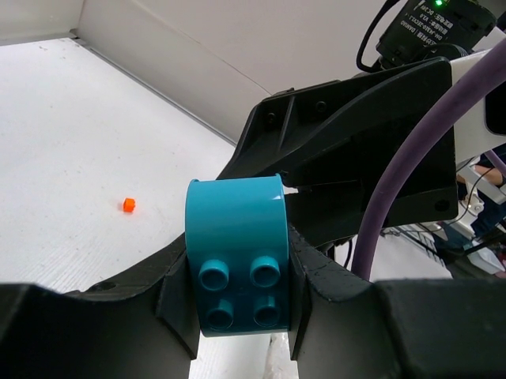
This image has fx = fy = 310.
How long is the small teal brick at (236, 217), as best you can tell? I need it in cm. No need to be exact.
6 centimeters
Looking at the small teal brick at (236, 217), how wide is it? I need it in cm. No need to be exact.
3 centimeters
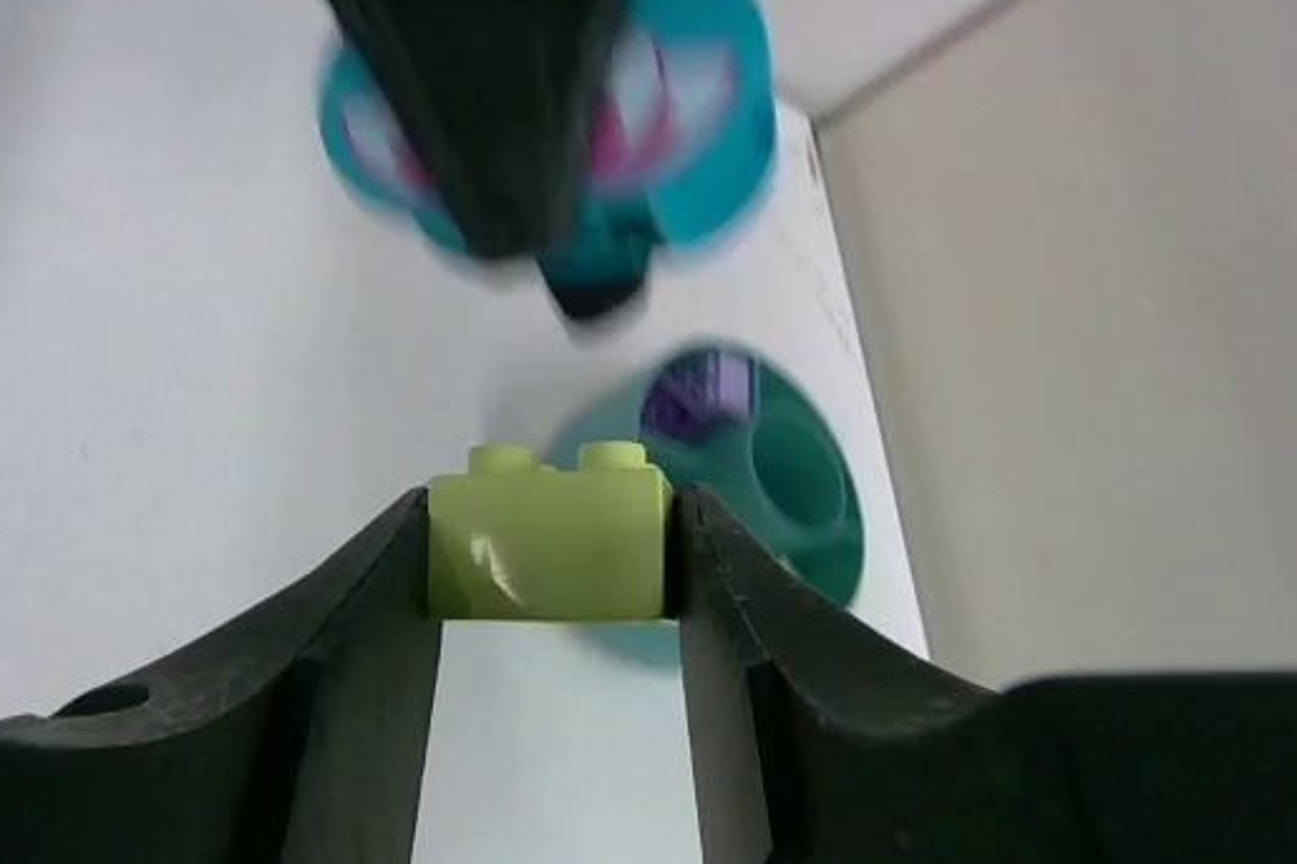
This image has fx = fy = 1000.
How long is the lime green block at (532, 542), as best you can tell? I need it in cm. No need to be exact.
3 centimeters
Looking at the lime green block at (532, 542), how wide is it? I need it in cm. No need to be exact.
2 centimeters
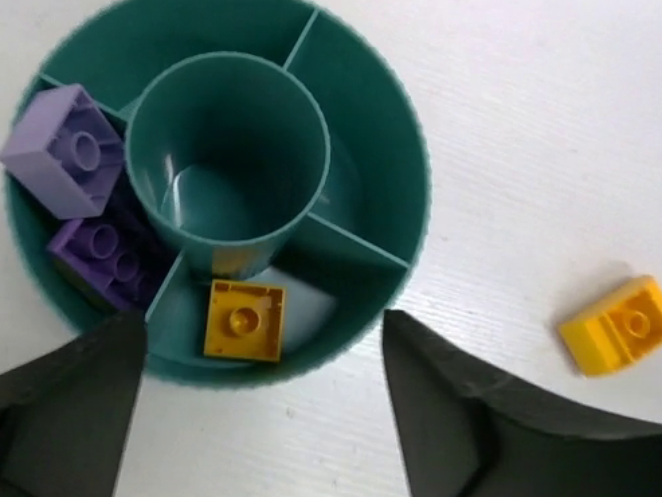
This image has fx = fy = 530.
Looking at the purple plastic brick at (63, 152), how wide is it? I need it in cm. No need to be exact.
4 centimeters
